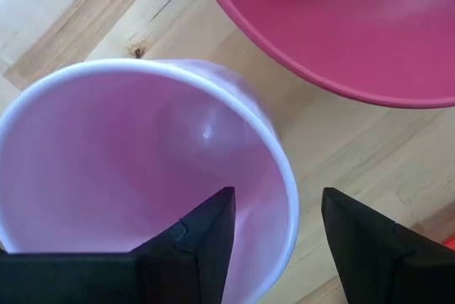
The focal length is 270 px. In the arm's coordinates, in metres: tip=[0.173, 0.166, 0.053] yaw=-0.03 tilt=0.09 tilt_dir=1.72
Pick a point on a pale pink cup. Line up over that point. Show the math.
Pale pink cup: pixel (113, 169)
Where the gripper would land: (283, 201)
Error right in the picture ≈ -0.078 m
Error up in the picture ≈ 0.008 m
Picture right, in the arm's axes = (cos(yaw), sin(yaw)) = (cos(-0.03), sin(-0.03)) = (1.000, -0.030)
Picture up, in the arm's axes = (-sin(yaw), cos(yaw)) = (0.030, 1.000)
Move = error right * picture right + error up * picture up = -0.078 * (1.000, -0.030) + 0.008 * (0.030, 1.000) = (-0.078, 0.010) m
New position = tip + move = (0.173, 0.166) + (-0.078, 0.010) = (0.095, 0.176) m
Distance to move = sqrt((-0.078)^2 + 0.010^2) = 0.079 m
Lined up before the move (within 0.02 m)? 0.079 >= 0.02, so no
